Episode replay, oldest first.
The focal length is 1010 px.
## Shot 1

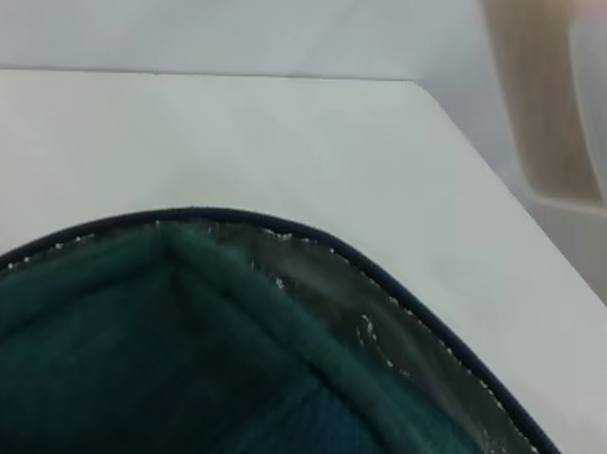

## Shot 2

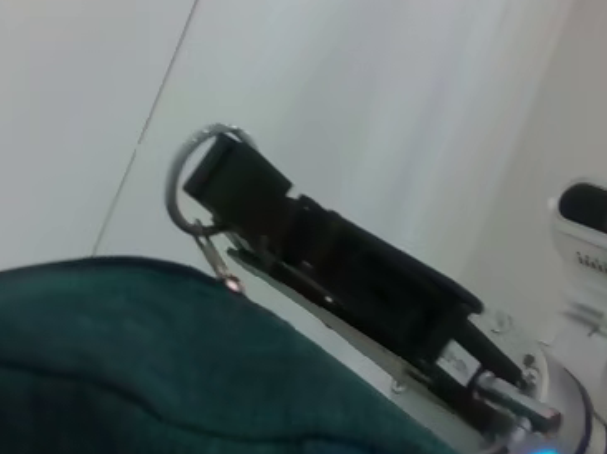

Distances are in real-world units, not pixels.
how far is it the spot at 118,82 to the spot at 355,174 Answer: 48.7 cm.
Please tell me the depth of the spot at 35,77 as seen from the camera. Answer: 62.1 cm.
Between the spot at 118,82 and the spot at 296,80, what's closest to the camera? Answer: The spot at 118,82.
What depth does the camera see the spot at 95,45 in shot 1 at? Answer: 57.9 cm.
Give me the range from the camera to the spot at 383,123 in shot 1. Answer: 84.6 cm.
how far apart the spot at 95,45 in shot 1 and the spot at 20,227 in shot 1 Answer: 14.7 cm.
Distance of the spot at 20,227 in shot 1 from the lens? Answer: 47.7 cm.
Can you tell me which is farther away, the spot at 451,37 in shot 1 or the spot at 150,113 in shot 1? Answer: The spot at 451,37 in shot 1.
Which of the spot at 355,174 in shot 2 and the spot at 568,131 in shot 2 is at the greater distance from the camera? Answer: The spot at 568,131 in shot 2.
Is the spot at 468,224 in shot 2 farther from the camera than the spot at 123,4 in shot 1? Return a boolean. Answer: True
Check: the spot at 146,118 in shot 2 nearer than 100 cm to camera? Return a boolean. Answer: True
